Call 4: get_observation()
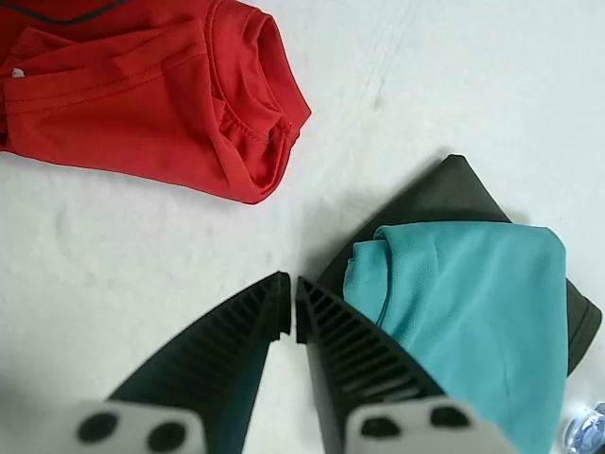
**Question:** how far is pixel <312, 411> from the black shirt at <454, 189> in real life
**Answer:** They're about 17.4 cm apart.

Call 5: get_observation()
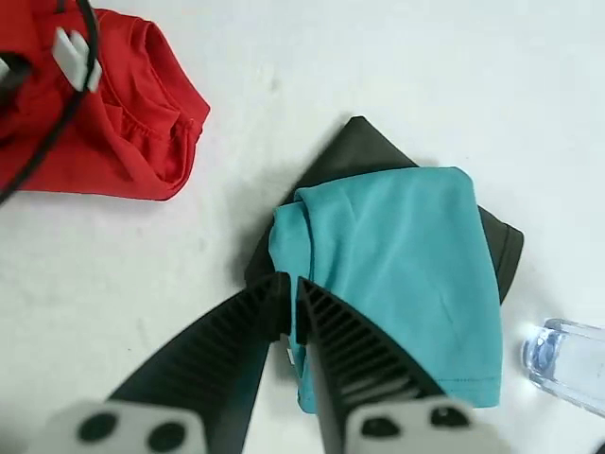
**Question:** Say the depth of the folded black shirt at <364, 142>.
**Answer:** Roughly 29.8 cm.

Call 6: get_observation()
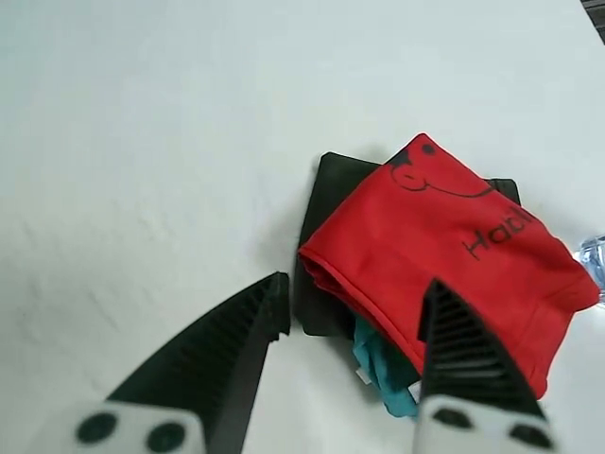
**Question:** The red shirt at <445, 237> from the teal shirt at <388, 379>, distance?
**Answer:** Around 10.5 cm, point to point.

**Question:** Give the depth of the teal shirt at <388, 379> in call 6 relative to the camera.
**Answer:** It's roughly 29.4 cm from the lens.

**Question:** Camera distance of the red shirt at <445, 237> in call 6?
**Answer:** Roughly 28.8 cm.

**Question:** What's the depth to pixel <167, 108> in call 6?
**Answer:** Somewhere near 36.7 cm.

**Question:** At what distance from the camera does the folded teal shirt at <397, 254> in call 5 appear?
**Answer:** I'd estimate 27.4 cm.

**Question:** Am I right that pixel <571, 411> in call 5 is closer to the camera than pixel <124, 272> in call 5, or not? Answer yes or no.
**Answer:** no

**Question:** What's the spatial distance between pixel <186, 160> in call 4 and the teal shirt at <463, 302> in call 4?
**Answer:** It comes to 17.9 cm.

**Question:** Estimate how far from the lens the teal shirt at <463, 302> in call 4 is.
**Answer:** The depth is 25.3 cm.

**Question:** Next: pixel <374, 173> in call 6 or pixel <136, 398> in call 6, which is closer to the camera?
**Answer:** It's pixel <136, 398> in call 6.

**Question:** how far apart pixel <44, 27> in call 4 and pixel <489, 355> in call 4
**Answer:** It comes to 31.6 cm.

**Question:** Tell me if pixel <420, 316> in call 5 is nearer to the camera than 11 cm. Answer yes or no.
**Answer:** no

